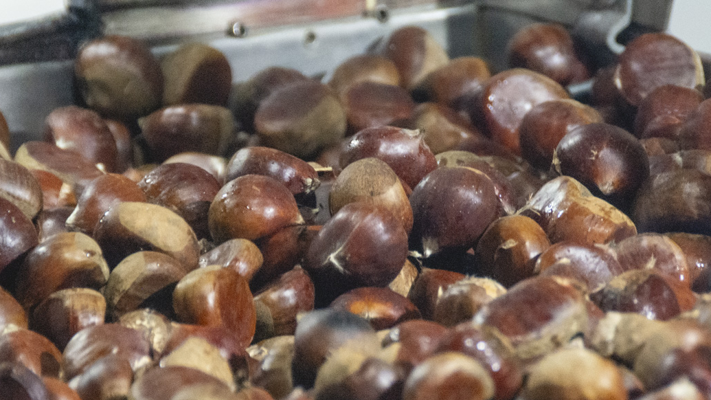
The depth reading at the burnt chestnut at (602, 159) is 51.5 centimetres.
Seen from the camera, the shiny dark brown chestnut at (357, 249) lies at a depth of 46.5 centimetres.
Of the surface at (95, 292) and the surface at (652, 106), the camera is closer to the surface at (95, 292).
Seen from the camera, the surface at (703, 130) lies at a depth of 53.2 centimetres.
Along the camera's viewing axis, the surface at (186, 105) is 62.0 centimetres out.
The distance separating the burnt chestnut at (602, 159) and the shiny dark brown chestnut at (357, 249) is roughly 9.8 centimetres.
